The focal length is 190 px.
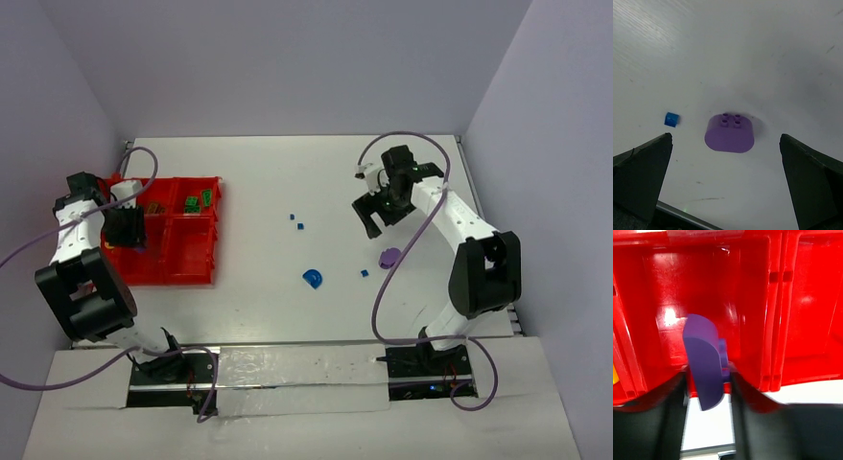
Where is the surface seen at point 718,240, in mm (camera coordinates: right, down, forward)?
(-6, -63, 112)

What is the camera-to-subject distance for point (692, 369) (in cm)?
12.2

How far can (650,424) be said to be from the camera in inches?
2.31

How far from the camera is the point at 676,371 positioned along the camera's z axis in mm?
239

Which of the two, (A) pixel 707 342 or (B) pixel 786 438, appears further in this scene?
(A) pixel 707 342

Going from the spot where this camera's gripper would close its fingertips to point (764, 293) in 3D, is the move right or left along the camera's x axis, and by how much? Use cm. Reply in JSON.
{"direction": "right", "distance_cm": 4.1}

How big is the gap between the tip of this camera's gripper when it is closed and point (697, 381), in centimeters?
2.3

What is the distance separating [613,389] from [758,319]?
0.185m

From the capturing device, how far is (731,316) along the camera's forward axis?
0.223 m

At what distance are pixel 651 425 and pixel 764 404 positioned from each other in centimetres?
4.3

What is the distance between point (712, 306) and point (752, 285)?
0.063 m

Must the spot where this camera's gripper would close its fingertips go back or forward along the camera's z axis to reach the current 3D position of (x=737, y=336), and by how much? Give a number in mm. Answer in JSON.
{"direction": "forward", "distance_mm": 88}

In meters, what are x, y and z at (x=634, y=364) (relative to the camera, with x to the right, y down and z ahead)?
(-0.075, 0.016, 0.145)

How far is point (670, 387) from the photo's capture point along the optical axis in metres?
0.096

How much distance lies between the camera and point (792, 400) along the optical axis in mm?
309

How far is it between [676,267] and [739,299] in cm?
7.4

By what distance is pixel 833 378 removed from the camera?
241mm

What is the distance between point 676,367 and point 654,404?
17.3cm

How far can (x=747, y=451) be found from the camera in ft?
0.229

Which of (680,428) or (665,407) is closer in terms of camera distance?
(665,407)

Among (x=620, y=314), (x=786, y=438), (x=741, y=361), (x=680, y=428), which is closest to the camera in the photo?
(x=786, y=438)

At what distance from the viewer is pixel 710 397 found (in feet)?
0.448

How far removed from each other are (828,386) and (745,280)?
0.751 feet

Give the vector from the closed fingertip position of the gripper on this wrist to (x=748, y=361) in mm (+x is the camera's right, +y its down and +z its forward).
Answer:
(38, 0, 63)

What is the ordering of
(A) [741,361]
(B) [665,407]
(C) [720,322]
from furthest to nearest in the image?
(A) [741,361], (C) [720,322], (B) [665,407]

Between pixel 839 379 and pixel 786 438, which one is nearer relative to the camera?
pixel 786 438

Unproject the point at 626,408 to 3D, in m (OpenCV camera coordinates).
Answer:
(-0.036, 0.022, 0.063)
